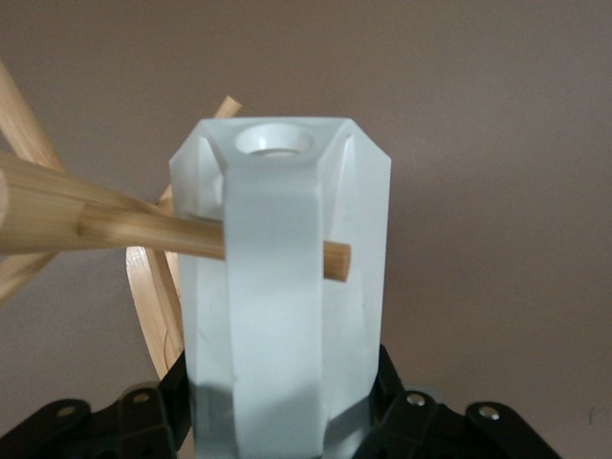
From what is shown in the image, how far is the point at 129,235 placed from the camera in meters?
0.10

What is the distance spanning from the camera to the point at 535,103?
0.42m

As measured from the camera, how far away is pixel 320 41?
15.07 inches

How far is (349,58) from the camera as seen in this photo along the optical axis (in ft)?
1.27

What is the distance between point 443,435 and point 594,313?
0.44 meters

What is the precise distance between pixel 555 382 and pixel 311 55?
45.3 cm

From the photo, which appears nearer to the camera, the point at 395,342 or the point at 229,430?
the point at 229,430

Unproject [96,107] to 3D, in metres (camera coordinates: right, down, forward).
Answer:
(-0.202, -0.119, 0.348)

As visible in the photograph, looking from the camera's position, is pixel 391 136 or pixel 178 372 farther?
pixel 391 136

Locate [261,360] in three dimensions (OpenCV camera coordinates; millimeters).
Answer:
(-12, 31, 91)

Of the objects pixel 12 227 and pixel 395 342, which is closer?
pixel 12 227

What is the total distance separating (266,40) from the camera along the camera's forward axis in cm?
37.4

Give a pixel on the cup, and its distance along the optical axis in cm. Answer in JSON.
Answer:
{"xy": [287, 287], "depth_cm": 8.7}

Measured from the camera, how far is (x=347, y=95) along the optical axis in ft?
1.27

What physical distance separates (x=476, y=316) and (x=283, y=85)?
32.3cm

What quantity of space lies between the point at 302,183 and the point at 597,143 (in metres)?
0.50

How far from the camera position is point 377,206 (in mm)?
118

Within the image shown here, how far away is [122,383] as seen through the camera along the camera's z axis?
35.0 centimetres
